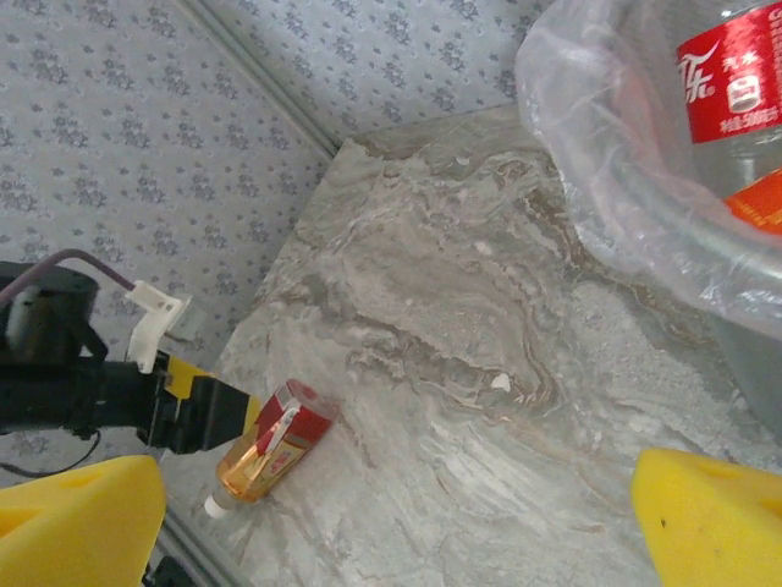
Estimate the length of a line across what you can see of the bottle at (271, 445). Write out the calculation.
True size ≈ 18.7 cm
Opposite edges: (213, 517), (315, 394)
Size in pixels = √((315 − 213)² + (517 − 394)²) = 160 px
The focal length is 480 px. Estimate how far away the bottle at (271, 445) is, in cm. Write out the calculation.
Depth = focal length × true size / size in pixels = 480 × 18.7 / 160 = 56.1 cm
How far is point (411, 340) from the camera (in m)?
0.570
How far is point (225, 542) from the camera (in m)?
0.579
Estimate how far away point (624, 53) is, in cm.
19.6
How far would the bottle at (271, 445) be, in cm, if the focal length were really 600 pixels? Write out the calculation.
Depth = focal length × true size / size in pixels = 600 × 18.7 / 160 = 70.1 cm
